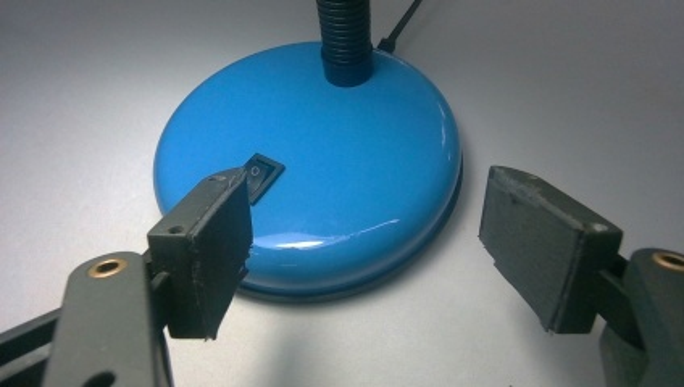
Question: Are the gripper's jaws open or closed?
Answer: Open

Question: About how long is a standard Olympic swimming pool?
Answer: An Olympic swimming pool is 50 metres long.

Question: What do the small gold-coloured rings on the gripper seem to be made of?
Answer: They seem to be made of metal, probably brass.

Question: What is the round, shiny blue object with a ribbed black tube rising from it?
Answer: It looks like the base of a desk lamp.

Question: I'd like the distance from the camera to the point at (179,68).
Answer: Approx. 22.5 cm.

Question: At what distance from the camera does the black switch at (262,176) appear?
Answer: Approx. 13.9 cm.

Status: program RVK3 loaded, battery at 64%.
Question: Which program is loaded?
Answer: RVK3

